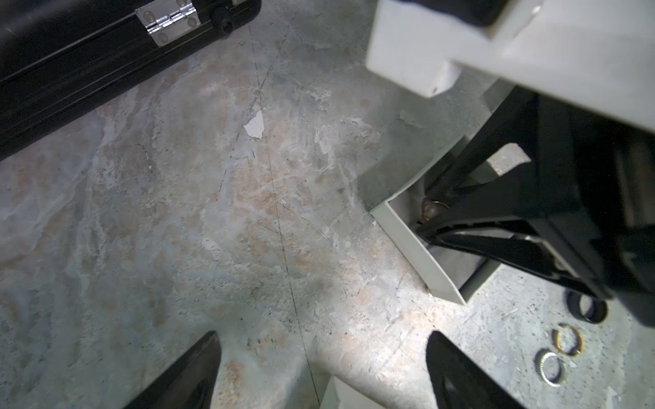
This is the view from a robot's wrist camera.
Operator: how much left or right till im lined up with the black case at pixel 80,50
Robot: left by 14.1 cm
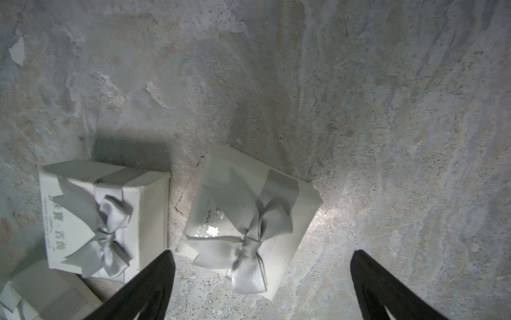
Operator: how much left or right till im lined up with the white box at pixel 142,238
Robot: left by 8.3 cm
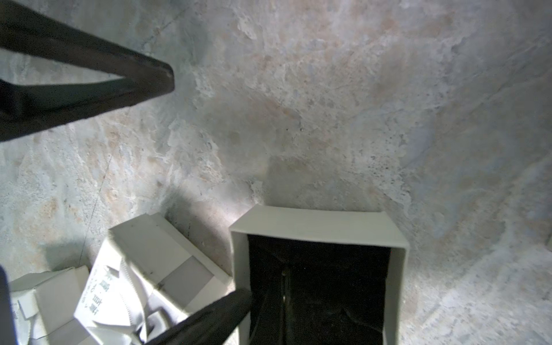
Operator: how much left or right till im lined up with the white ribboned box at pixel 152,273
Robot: left by 7.1 cm
